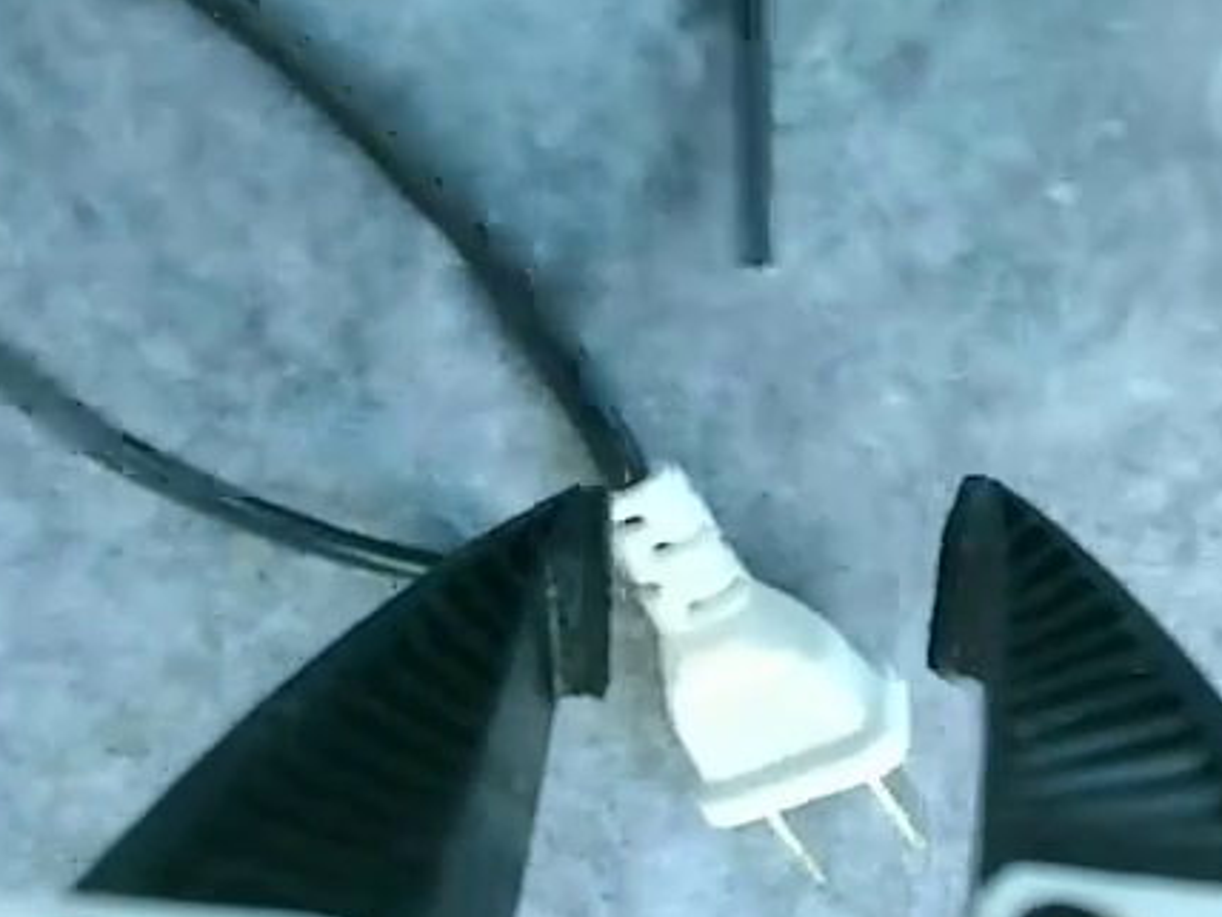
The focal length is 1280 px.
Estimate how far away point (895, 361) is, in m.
0.134
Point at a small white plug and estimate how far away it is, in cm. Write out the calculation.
Position in the image: (789, 724)
Edges: (667, 701), (845, 640)
Size in pixels = √((845 − 667)² + (701 − 640)²) = 188 px
Real size ≈ 2.0 cm
Depth = focal length × real size ÷ size in pixels = 1280 × 2.0 ÷ 188 = 13.6 cm
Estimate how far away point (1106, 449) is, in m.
0.141
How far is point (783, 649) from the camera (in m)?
0.132
